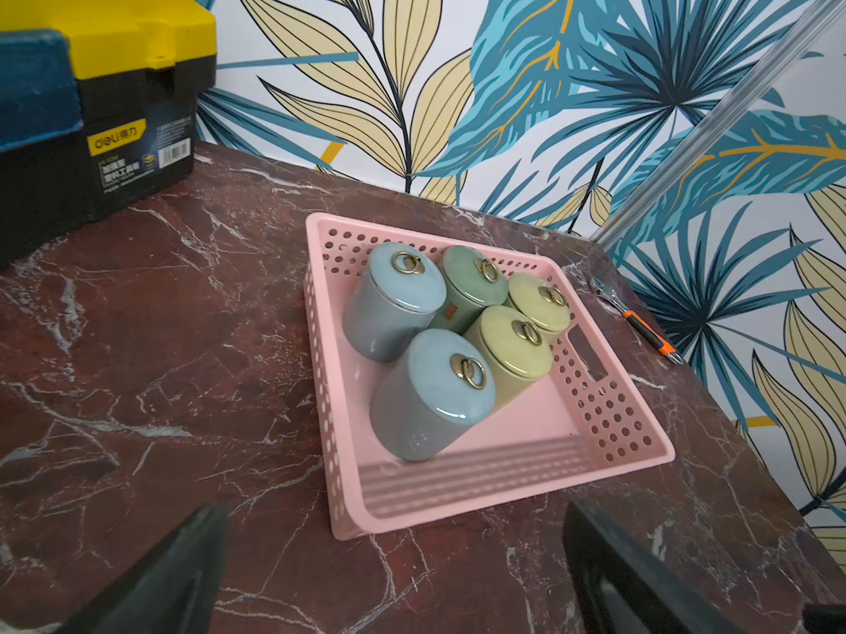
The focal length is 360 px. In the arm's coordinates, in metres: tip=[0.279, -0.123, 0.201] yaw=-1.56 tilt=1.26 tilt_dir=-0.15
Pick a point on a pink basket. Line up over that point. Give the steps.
Pink basket: pixel (493, 496)
Going straight down, the gripper lands at: (263, 604)
Error right in the image ≈ 0.123 m
Error up in the image ≈ 0.052 m
Image right, in the arm's axes = (cos(yaw), sin(yaw)) = (cos(-1.56), sin(-1.56)) = (0.011, -1.000)
Image up, in the arm's axes = (-sin(yaw), cos(yaw)) = (1.000, 0.011)
Move = error right × image right + error up × image up = 0.123 × (0.011, -1.000) + 0.052 × (1.000, 0.011) = (0.053, -0.122) m
Goal = tip + move = (0.279, -0.123) + (0.053, -0.122) = (0.332, -0.245) m
Distance to move = √(0.053² + (-0.122)²) = 0.133 m
Already lined up (within 0.02 m)? 0.133 ≥ 0.02, so no
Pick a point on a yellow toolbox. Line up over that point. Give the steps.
Yellow toolbox: pixel (25, 110)
Going straight down, the gripper lands at: (263, 604)
Error right in the image ≈ -0.215 m
Error up in the image ≈ 0.205 m
Image right, in the arm's axes = (cos(yaw), sin(yaw)) = (cos(-1.56), sin(-1.56)) = (0.011, -1.000)
Image up, in the arm's axes = (-sin(yaw), cos(yaw)) = (1.000, 0.011)
Move = error right × image right + error up × image up = -0.215 × (0.011, -1.000) + 0.205 × (1.000, 0.011) = (0.203, 0.217) m
Goal = tip + move = (0.279, -0.123) + (0.203, 0.217) = (0.482, 0.094) m
Distance to move = √(0.203² + 0.217²) = 0.297 m
Already lined up (within 0.02 m)? 0.297 ≥ 0.02, so no
